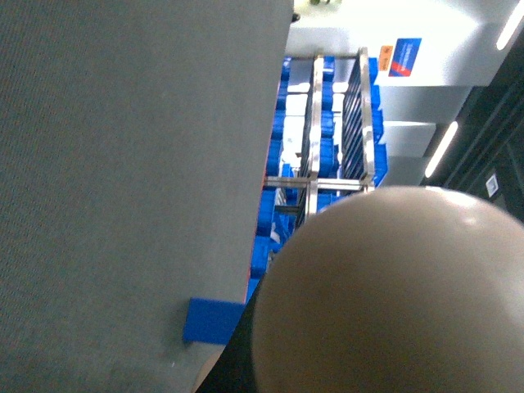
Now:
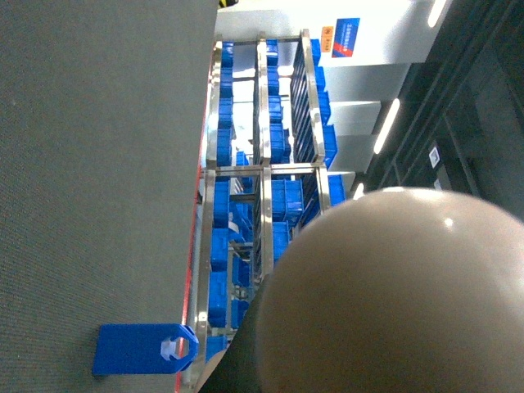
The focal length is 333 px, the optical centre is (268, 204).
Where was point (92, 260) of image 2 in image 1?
[191, 239]
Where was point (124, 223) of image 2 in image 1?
[212, 211]
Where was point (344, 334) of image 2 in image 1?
on the gripper
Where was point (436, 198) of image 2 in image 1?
on the gripper
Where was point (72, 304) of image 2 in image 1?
[176, 273]
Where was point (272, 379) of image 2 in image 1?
on the gripper
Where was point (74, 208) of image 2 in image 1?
[187, 191]
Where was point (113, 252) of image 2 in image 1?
[204, 235]
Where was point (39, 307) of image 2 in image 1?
[159, 269]
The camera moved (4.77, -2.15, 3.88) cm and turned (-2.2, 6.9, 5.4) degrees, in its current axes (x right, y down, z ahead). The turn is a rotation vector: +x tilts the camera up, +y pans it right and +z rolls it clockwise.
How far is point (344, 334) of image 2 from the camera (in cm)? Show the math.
Match in image 1: it moves with the camera, so can't triangulate
Depth by eye: about 6.9 cm
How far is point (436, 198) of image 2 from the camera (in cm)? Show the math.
Match in image 1: it moves with the camera, so can't triangulate
Depth by eye: about 8.1 cm
